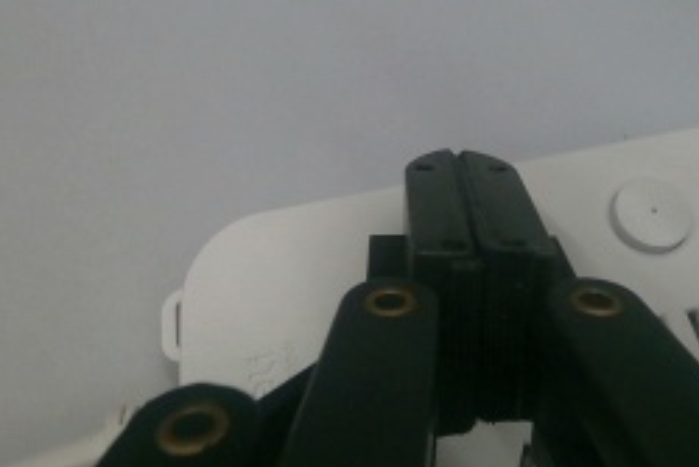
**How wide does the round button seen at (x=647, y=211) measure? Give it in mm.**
15

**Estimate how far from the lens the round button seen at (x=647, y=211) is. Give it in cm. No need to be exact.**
12

